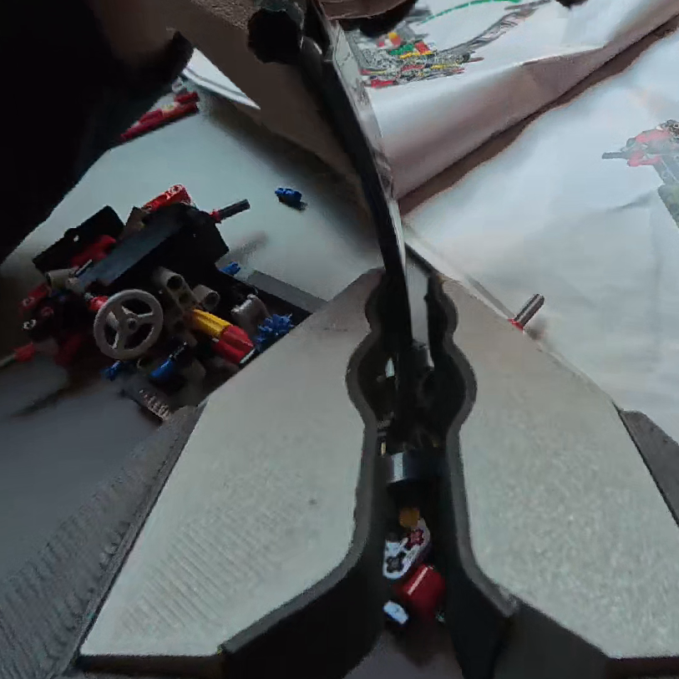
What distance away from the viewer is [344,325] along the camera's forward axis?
115 millimetres

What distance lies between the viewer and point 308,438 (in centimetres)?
9.1

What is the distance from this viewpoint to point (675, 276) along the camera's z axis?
8.39 inches

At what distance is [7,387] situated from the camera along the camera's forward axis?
0.31 m

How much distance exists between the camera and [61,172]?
11.95 inches

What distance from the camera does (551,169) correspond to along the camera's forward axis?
26.7cm

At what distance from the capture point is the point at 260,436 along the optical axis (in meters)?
0.09

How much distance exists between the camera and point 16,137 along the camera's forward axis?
284 mm
